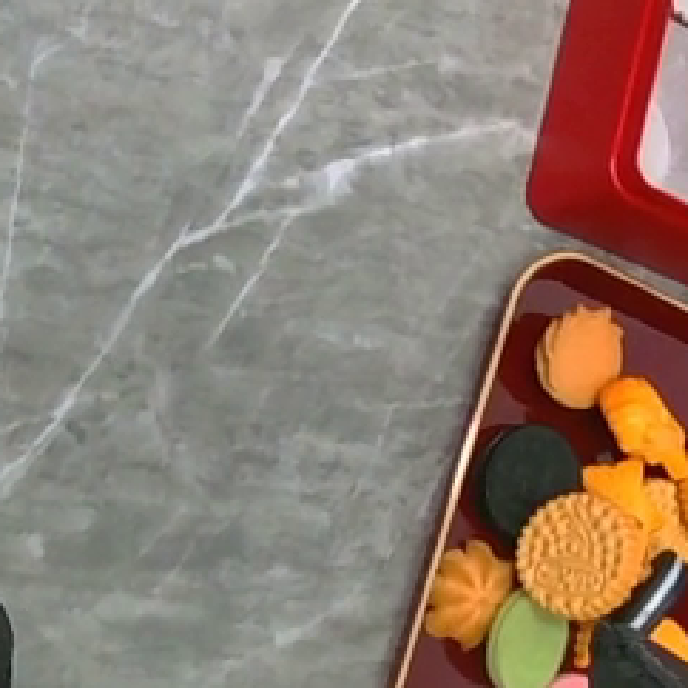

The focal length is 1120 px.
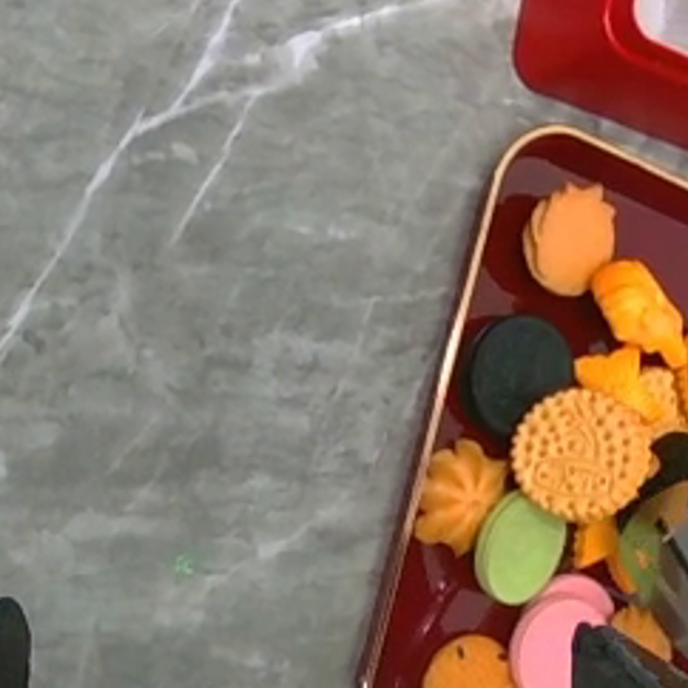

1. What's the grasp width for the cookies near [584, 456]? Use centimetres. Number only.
5.0
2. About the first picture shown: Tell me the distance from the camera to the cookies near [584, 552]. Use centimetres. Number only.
41.3
